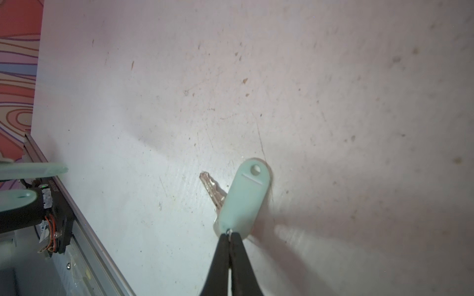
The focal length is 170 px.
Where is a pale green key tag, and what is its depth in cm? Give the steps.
Location: (250, 183)
Opposite edges: (228, 192), (261, 205)
Span in pixels = sqrt((261 - 228)**2 + (205 - 192)**2) = 35 px
True span ~ 2.2 cm
Depth = focal length * true span / span in pixels = 170 * 2.2 / 35 = 10.7 cm
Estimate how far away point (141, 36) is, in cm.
18.0
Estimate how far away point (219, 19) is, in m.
0.13
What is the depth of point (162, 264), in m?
0.15
